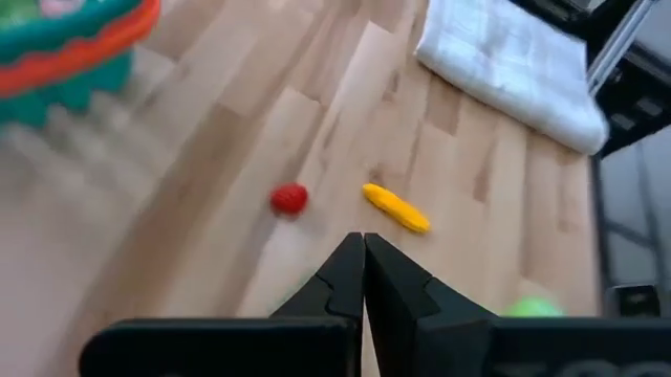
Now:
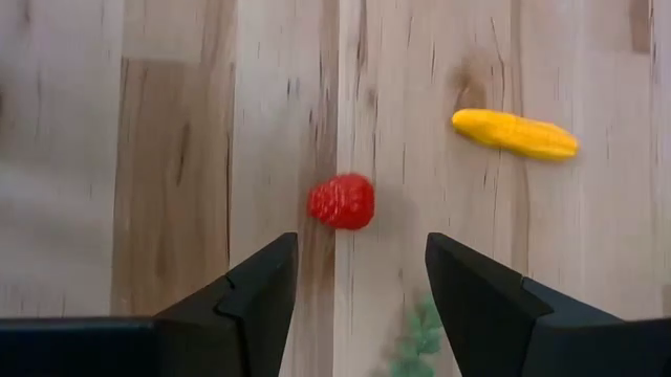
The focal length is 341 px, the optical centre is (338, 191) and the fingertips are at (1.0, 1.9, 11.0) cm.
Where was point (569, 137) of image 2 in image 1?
[425, 220]
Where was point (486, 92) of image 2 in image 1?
[387, 184]
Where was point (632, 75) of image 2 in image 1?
[472, 209]
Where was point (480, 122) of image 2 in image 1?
[377, 192]
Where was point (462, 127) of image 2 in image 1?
[367, 192]
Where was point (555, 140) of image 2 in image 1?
[416, 218]
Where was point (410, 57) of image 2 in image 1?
[349, 154]
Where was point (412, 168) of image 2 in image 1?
[334, 200]
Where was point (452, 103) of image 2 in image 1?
[366, 181]
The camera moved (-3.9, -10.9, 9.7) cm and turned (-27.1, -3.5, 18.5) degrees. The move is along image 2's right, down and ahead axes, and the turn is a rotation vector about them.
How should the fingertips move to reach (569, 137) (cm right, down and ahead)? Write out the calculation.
Match in image 1: (425, 220)
Lens distortion: small
With the camera's turn undone = (425, 220) rotated by (27.1, 3.5, -18.5) degrees = (434, 15)
Shift in x = 434 − 569 = -135 px
Pixels from centre = 434 − 338 = 96 px
Depth = (focal length × move right − pixels from centre × move ahead) ÷ shift = (341 × (-3.9) − 96 × 9.7) ÷ (-135) = (-1329.9 − 931.2) ÷ (-135) = -2261.1 ÷ (-135) = 16.7 cm
Right of the camera ≈ 11.5 cm
Down from the camera ≈ -2.7 cm
From the fingertips = (right, down, depth) − fingertips = (11.5, -2.7, 16.7) − (1.0, 1.9, 11.0) = (10.5, -4.6, 5.7) cm
Between the fingers? no
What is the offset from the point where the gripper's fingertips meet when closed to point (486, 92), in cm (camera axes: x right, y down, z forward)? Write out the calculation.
Match in image 1: (387, 184)
Lens distortion: small
With the camera's turn undone = (387, 184) rotated by (27.1, 3.5, -18.5) degrees = (383, -13)
Shift in y = -13 − 92 = -105 px
Pixels from centre = -13 − 191 = -204 px
Depth = (focal length × move down − pixels from centre × move ahead) ÷ shift = (341 × (-10.9) − (-204) × 9.7) ÷ (-105) = (-3716.9 − (-1978.8)) ÷ (-105) = -1738.1 ÷ (-105) = 16.6 cm
Right of the camera = (x − centre x) × depth ÷ focal length = (486 − 338) × 16.6 ÷ 341 = 7.2 cm
Down from the camera = (y − centre y) × depth ÷ focal length = (92 − 191) × 16.6 ÷ 341 = -4.8 cm
From the fingertips = (right, down, depth) − fingertips = (7.2, -4.8, 16.6) − (1.0, 1.9, 11.0) = (6.2, -6.7, 5.6) cm
Between the fingers? no
